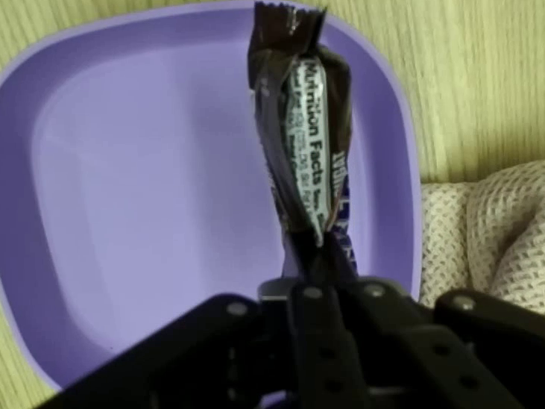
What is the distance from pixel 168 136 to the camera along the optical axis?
243mm

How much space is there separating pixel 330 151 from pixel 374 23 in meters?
0.11

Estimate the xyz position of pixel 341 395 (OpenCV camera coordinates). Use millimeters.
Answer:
(11, 29, 86)

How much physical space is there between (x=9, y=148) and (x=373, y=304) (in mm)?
179

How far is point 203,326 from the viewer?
0.11 m

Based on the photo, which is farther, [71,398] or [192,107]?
[192,107]

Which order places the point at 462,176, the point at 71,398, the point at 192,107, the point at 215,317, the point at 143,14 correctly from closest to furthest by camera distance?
the point at 71,398
the point at 215,317
the point at 143,14
the point at 192,107
the point at 462,176

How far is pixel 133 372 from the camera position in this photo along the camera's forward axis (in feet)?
0.32

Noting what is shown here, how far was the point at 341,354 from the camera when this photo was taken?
0.10 meters

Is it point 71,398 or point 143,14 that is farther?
point 143,14

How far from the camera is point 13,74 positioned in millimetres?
205

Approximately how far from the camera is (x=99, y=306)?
0.27m

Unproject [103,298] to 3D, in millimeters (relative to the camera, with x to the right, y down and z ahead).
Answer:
(-85, 47, 265)

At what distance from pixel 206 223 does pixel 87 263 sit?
0.06 metres

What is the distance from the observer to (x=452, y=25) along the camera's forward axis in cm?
24.0

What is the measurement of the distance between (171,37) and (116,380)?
0.543ft

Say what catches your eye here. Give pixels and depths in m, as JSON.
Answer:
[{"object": "purple plate", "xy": [134, 172], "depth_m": 0.247}, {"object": "brown wrapped chocolate bar", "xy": [302, 119], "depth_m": 0.150}]

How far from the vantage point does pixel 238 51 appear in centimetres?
23.4
